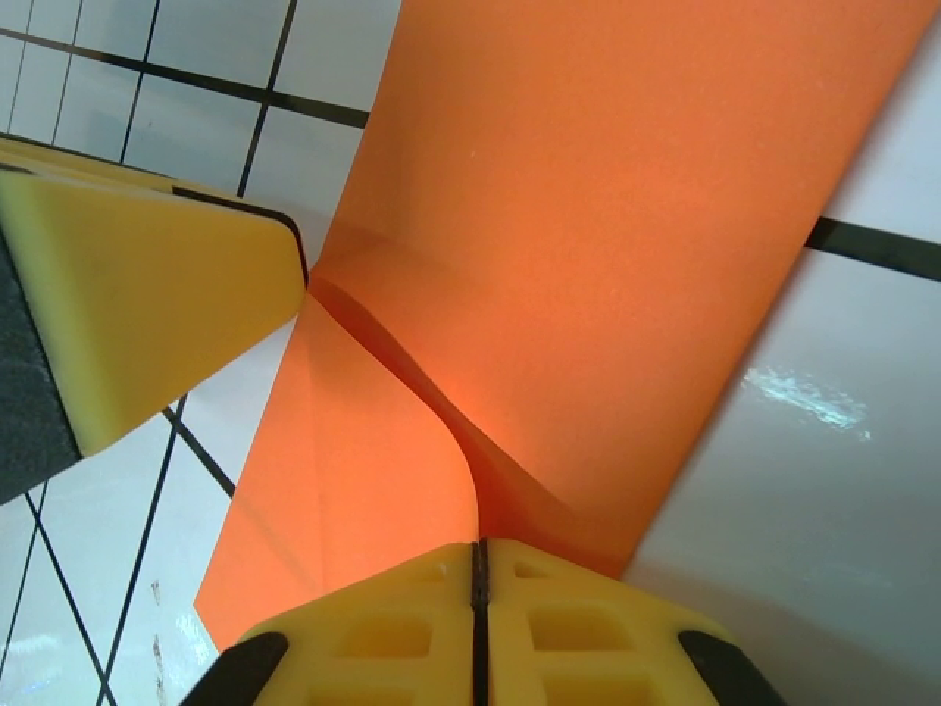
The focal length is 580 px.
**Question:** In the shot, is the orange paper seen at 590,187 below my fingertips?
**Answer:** no

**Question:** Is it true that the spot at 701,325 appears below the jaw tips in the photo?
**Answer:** no

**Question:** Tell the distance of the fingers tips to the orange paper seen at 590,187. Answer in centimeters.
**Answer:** about 6.3 centimeters

